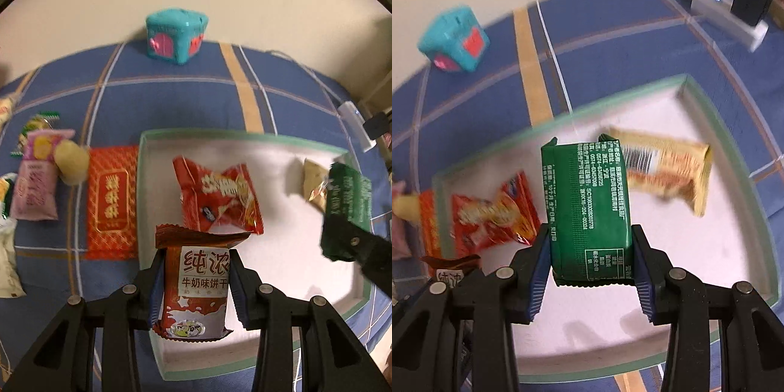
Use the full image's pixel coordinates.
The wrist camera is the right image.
the green pack @ column 588, row 209 est. width: 4 cm.
camera depth of the green pack @ column 588, row 209: 10 cm.
the green pack @ column 588, row 209 to the yellow pack @ column 670, row 175 straight line: 8 cm.
estimated depth of the yellow pack @ column 670, row 175: 16 cm.
